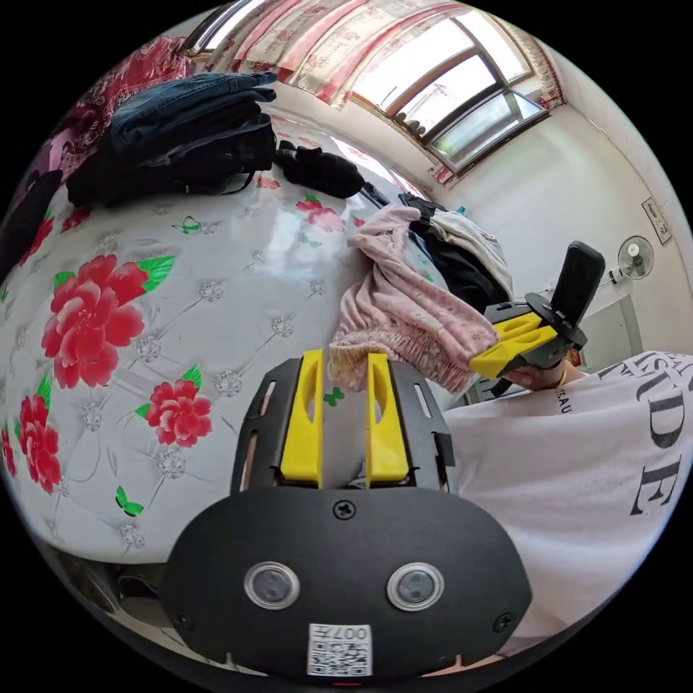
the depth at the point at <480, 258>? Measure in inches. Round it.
28 inches
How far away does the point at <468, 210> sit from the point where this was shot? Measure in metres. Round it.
1.56 metres
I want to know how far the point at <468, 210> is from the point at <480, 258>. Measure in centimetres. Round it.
150 centimetres
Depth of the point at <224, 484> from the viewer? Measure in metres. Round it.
0.16 metres
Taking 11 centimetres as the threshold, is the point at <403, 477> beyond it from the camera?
No
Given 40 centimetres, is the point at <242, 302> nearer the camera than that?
Yes
